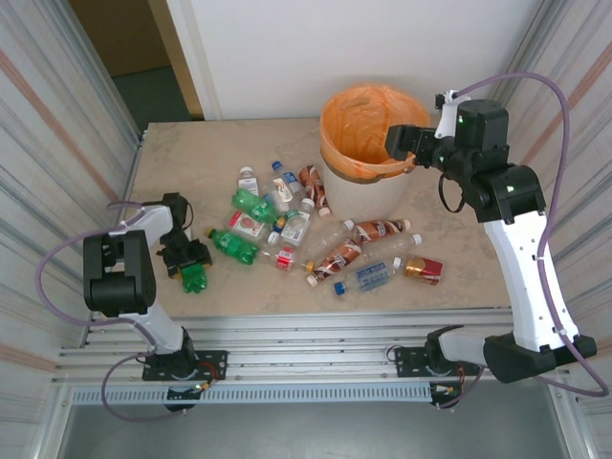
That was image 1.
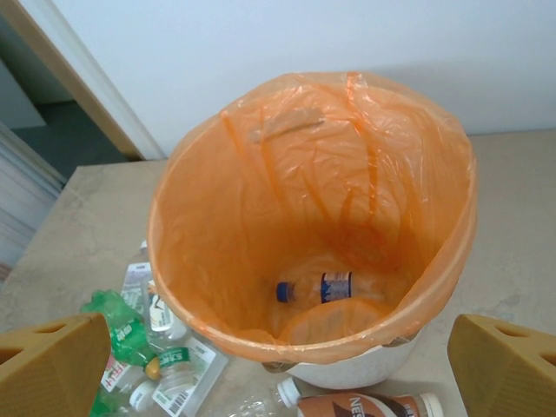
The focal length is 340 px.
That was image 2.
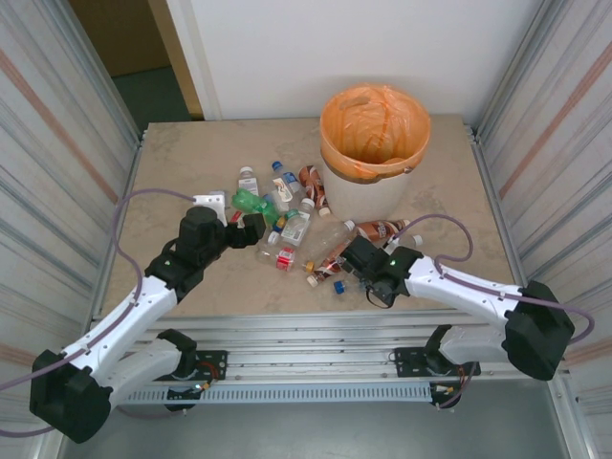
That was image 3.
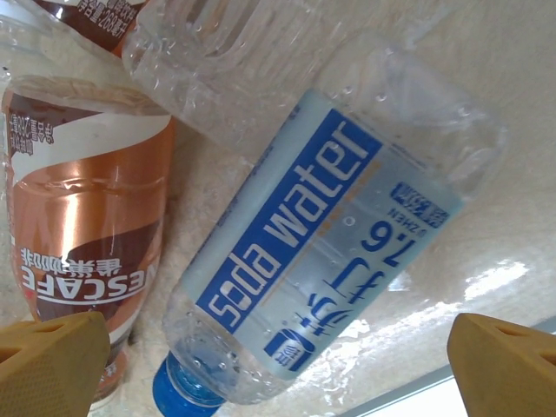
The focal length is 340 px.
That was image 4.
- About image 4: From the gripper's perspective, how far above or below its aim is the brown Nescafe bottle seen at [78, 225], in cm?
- Up: 1.2 centimetres.
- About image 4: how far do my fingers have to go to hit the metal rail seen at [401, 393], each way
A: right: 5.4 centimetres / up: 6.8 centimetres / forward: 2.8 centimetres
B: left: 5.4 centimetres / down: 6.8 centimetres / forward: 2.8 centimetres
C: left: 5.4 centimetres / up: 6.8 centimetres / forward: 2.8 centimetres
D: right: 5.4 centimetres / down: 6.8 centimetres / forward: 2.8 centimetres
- D: right: 5.4 centimetres / down: 6.8 centimetres / forward: 2.8 centimetres
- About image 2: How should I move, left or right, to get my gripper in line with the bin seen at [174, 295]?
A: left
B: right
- A: left
